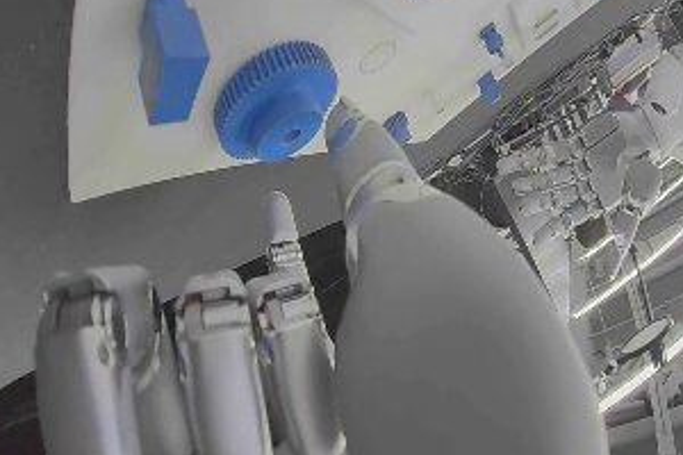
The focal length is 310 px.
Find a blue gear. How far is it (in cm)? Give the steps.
Location: (278, 101)
Endpoints: (227, 152), (324, 55)
Size in pixels = sqrt((324 - 227)^2 + (152 - 55)^2) = 137 px
Actual size ≈ 5.7 cm
Distance = focal length * actual size / size in pixels = 310 * 5.7 / 137 = 12.9 cm
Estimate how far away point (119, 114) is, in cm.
8.8
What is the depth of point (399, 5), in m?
0.118
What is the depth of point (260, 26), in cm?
10.0
